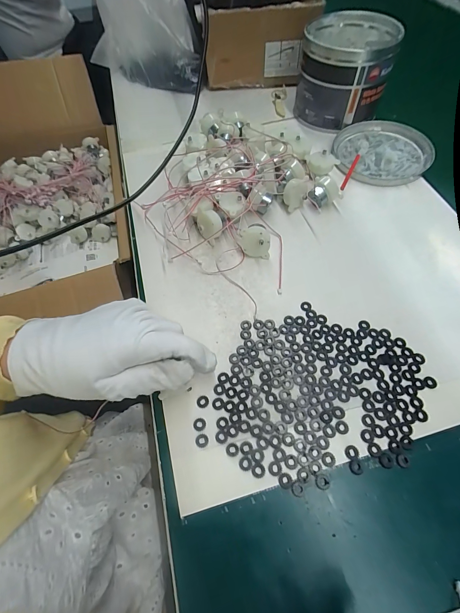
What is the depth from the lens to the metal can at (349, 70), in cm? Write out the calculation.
Edges: (339, 10), (339, 131)
Actual size parallel to the image plane ≈ 17.9 cm
Size in the image = 131 - 10 = 121 px
Focal length ≈ 290 px
Depth = focal length × actual size / size in the image = 290 × 17.9 / 121 = 42.9 cm
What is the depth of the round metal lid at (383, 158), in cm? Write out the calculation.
Edges: (332, 143), (432, 163)
Actual size parallel to the image plane ≈ 14.4 cm
Size in the image = √((432 - 332)² + (163 - 143)²) = 102 px
Depth = focal length × actual size / size in the image = 290 × 14.4 / 102 = 40.9 cm
